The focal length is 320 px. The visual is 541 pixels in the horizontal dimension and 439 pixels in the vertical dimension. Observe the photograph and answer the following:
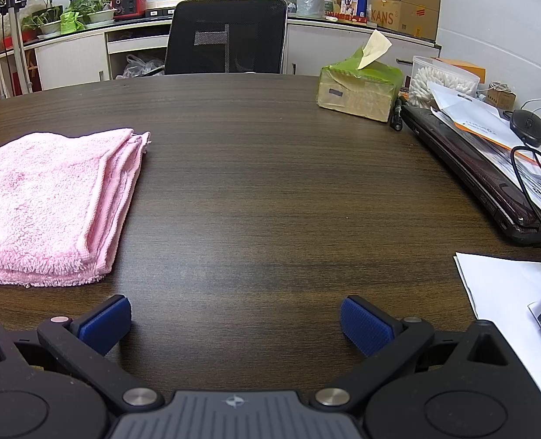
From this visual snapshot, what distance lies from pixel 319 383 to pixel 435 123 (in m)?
0.313

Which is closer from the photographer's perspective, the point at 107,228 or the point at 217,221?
the point at 107,228

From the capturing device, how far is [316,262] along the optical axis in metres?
0.181

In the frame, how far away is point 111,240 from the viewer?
6.65 inches

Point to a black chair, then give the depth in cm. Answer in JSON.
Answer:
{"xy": [226, 37], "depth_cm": 96.1}

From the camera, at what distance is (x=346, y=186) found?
0.246 meters

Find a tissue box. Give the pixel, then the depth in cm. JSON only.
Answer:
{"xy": [357, 89], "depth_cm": 36.3}

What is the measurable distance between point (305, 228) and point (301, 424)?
15.8cm

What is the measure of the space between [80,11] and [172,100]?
4.663ft

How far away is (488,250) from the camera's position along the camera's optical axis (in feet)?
0.653

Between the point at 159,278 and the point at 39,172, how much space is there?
0.426 ft

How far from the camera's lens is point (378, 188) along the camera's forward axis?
0.249 m

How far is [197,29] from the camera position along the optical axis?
0.972 meters

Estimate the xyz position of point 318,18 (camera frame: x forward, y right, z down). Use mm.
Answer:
(1330, 248, -953)

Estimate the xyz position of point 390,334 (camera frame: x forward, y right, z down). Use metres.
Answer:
(0.092, 0.038, 0.035)

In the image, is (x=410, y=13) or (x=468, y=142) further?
(x=410, y=13)

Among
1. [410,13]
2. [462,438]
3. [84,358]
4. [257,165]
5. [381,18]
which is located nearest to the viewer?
[462,438]

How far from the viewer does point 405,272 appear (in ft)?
0.587

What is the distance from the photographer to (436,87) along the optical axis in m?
0.363
